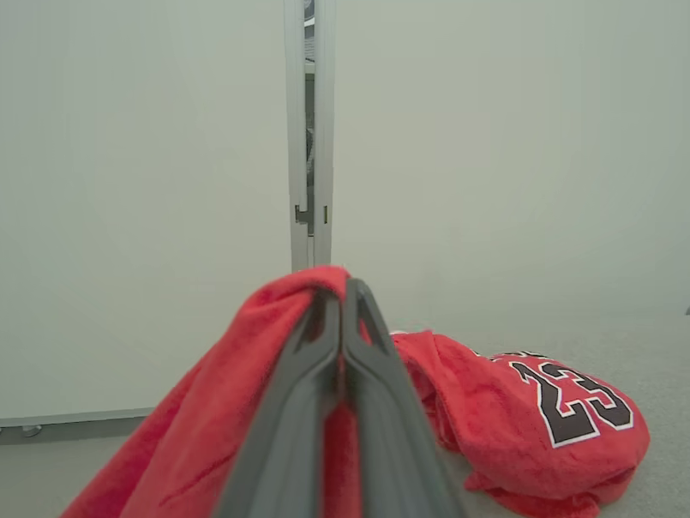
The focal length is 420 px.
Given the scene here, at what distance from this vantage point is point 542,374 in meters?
0.361

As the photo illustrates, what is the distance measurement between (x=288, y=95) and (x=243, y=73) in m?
0.088

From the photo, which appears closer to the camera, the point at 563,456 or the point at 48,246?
the point at 563,456

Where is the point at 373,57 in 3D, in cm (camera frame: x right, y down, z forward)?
(5.1, -37.0, 76.7)

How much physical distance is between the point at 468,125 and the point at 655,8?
1.499ft

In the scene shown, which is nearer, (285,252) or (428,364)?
(428,364)

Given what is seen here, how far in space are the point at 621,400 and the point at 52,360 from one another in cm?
92.2

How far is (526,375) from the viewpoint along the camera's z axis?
0.350 m

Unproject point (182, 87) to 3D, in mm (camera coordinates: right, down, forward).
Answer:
(-285, -300, 715)

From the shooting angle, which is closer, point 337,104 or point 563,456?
point 563,456

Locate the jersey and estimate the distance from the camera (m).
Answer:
(540,428), 0.304 m

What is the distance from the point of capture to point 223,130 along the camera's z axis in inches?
29.48

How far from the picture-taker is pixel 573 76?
85.0 centimetres

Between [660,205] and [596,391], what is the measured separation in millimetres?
836

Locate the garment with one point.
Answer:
(180, 480)

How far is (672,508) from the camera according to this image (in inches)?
12.61

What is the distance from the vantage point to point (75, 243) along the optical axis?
746 millimetres

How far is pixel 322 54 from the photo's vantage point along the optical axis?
750 millimetres

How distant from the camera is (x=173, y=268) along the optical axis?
2.610 feet
